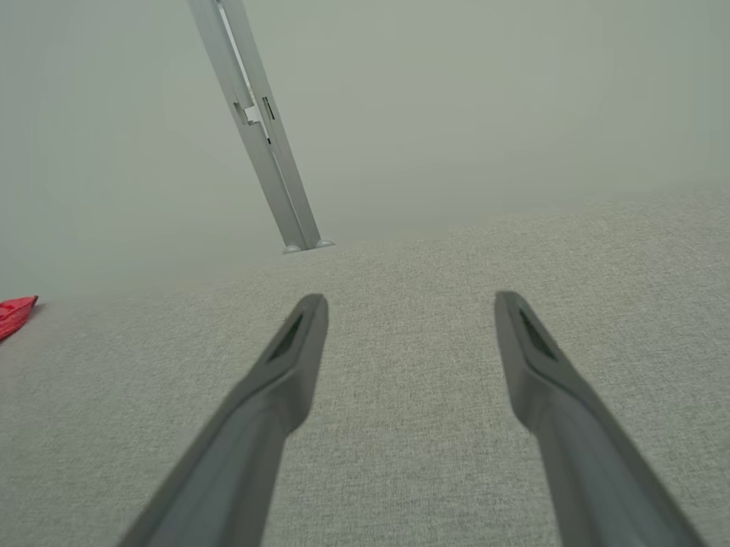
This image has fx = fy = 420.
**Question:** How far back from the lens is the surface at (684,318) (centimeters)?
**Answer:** The depth is 25.2 cm.

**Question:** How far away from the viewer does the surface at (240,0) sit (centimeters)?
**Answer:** The camera is 62.2 cm from the surface at (240,0).

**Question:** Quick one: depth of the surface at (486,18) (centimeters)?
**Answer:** 59.5 cm from the camera.

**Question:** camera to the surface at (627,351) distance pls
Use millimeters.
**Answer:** 242 mm from the camera.

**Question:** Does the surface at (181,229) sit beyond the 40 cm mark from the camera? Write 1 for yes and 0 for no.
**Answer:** 1

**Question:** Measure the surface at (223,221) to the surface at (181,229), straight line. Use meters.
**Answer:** About 0.090 m.

